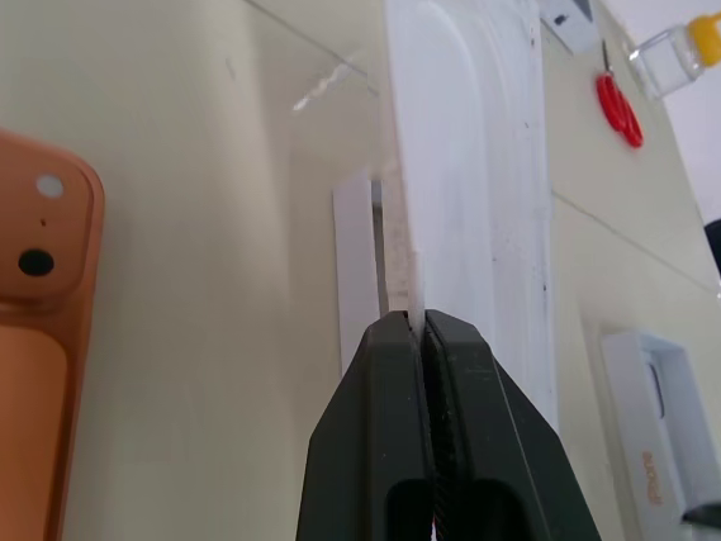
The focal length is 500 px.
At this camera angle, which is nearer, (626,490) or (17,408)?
(17,408)

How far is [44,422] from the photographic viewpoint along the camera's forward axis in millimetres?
111

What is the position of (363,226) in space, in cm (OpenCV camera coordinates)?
(0.1, -1.7, 19.3)

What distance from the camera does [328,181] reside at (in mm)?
214

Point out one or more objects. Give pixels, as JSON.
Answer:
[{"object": "white lid", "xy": [673, 452]}]

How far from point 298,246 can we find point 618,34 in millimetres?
704

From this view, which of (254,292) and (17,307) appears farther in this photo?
(254,292)

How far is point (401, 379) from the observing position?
0.228 feet

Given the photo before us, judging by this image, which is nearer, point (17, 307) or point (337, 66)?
point (17, 307)

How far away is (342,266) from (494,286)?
6.4cm

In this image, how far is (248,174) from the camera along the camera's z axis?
0.618 ft

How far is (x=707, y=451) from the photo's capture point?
1.117 feet

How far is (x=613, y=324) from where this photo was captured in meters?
0.363

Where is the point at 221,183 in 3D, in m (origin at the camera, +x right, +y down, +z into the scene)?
(-0.049, -0.031, 0.178)

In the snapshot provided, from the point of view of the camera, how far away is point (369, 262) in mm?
188

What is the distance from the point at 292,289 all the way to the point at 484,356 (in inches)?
4.50

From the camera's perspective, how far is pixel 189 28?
7.62 inches

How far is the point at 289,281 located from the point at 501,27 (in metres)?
0.112
